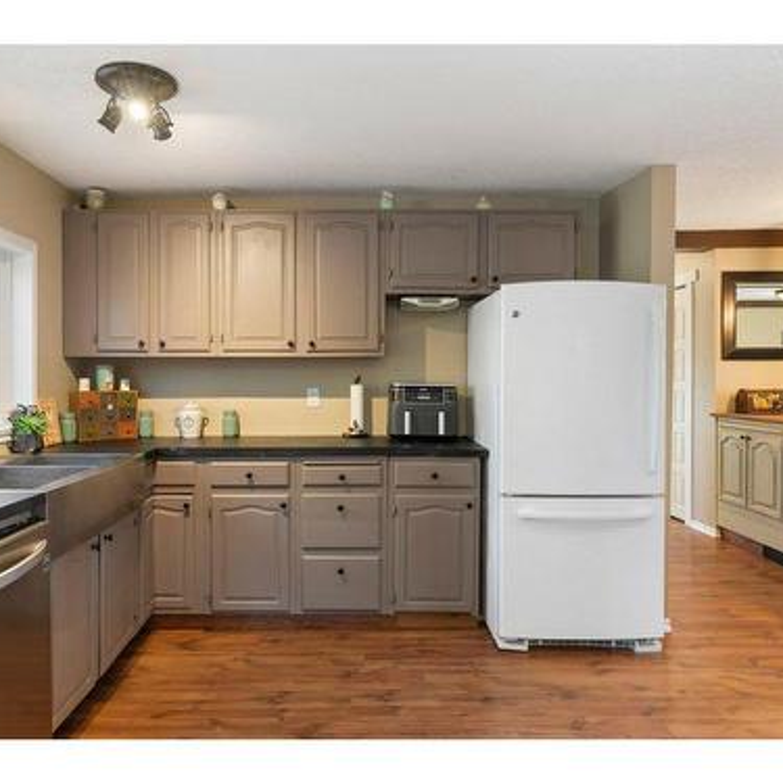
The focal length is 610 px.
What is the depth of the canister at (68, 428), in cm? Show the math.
Edges: (67, 411), (69, 442)
True span ≈ 17.0 cm
Span in the image = √((69 - 67)² + (442 - 411)²) = 31 px
Distance = focal length × true span / span in the image = 610 × 17.0 / 31 = 334.5 cm
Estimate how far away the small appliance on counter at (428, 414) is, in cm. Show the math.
Edges: (388, 412), (460, 412)
True span ≈ 38.5 cm
Span in the image = 460 - 388 = 72 px
Distance = focal length × true span / span in the image = 610 × 38.5 / 72 = 326.2 cm
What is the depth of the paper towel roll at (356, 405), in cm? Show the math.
Edges: (357, 382), (358, 433)
True span ≈ 29.0 cm
Span in the image = √((358 - 357)² + (433 - 382)²) = 51 px
Distance = focal length × true span / span in the image = 610 × 29.0 / 51 = 346.9 cm
